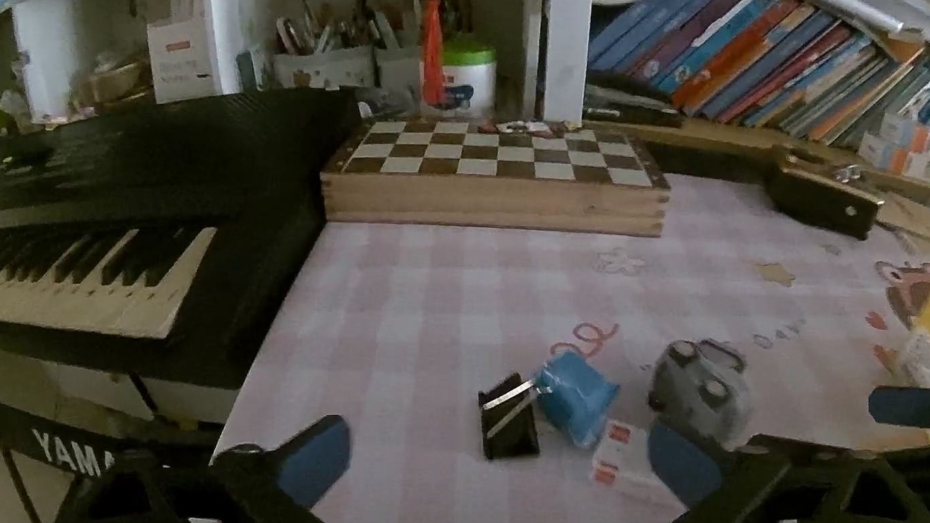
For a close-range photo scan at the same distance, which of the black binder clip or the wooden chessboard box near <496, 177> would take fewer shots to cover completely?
the black binder clip
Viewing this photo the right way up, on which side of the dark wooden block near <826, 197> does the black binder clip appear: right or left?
left
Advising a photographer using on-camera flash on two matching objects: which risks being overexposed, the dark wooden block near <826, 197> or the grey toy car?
the grey toy car
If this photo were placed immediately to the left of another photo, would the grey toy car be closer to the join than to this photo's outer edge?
yes
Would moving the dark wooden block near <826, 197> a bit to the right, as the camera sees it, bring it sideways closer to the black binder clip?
no
